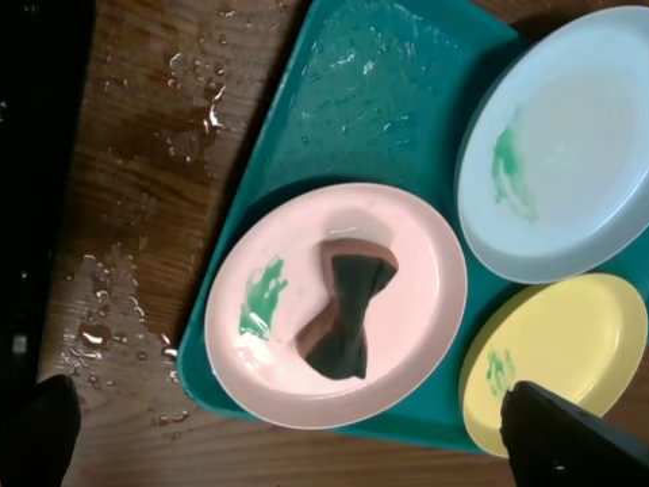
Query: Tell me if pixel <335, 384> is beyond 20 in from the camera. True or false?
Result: False
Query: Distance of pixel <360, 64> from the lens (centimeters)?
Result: 26.2
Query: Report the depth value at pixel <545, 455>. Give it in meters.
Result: 0.084
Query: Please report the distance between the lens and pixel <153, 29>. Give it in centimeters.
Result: 22.3
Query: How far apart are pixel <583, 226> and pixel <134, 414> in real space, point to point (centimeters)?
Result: 36.5
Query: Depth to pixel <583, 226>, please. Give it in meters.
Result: 0.356
